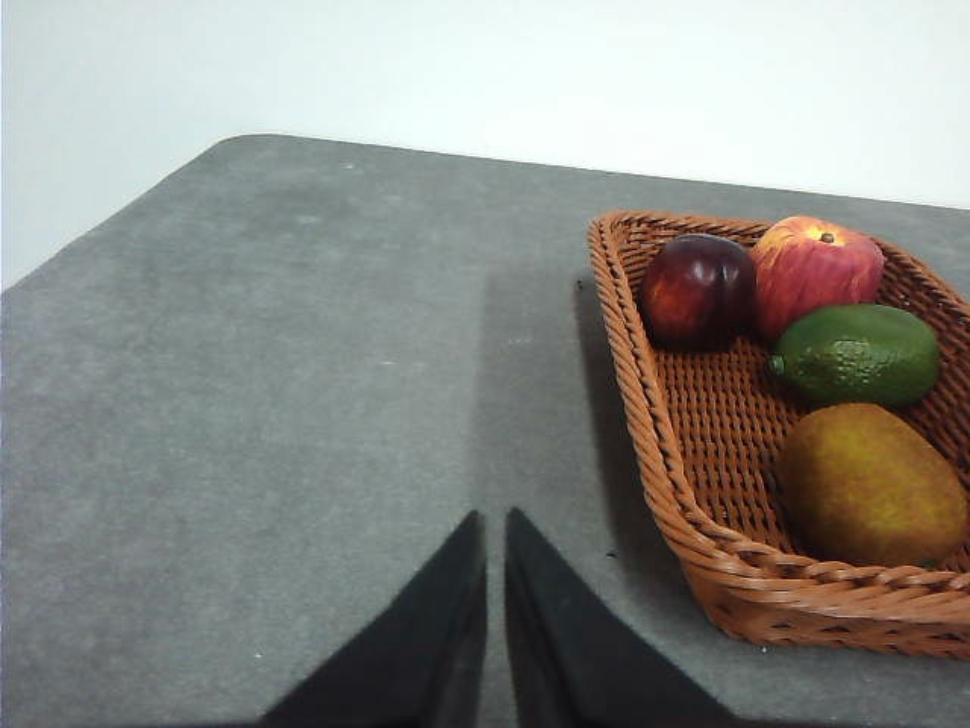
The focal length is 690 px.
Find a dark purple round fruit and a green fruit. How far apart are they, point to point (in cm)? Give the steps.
Dark purple round fruit: at (699, 281), depth: about 36.0 cm
Green fruit: at (857, 352), depth: about 32.2 cm
Offset in the image plane: about 7.2 cm
Depth offset = 36.0 - 32.2 = 3.8 cm
Total distance = sqrt(offset in the image plane^2 + depth offset^2) = sqrt(7.2^2 + 3.8^2) = 8.1 cm
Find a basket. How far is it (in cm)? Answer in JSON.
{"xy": [708, 417], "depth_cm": 33.7}
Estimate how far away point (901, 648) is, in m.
0.239
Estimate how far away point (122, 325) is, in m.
0.373
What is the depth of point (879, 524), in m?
0.236
